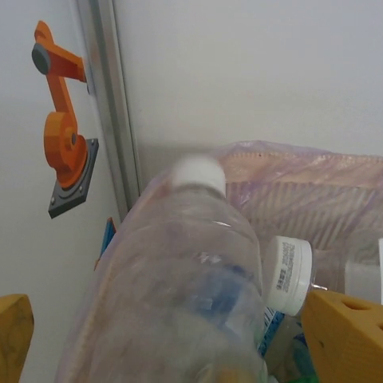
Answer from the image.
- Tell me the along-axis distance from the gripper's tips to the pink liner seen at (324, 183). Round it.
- 5in
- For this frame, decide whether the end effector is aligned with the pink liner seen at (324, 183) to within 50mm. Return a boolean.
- False
